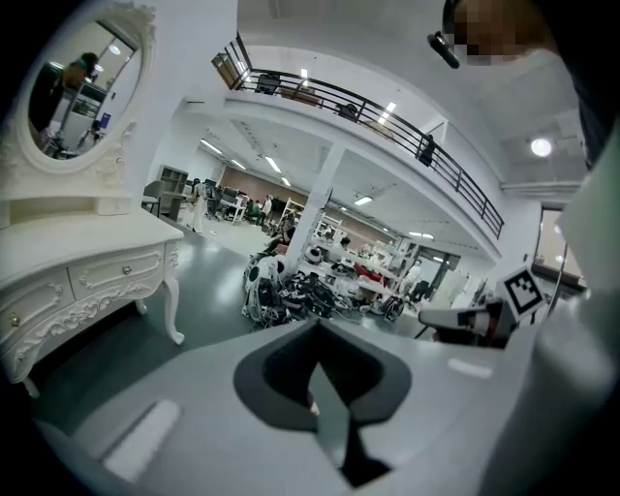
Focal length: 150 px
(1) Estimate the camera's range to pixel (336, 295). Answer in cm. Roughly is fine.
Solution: Its depth is about 237 centimetres.
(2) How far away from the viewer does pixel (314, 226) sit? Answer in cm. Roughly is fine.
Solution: Around 239 centimetres.
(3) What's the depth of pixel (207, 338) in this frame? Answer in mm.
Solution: Close to 811 millimetres.
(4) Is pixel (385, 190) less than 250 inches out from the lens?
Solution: yes
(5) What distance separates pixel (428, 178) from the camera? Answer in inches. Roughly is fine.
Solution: Somewhere near 81 inches.
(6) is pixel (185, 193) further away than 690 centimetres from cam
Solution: no
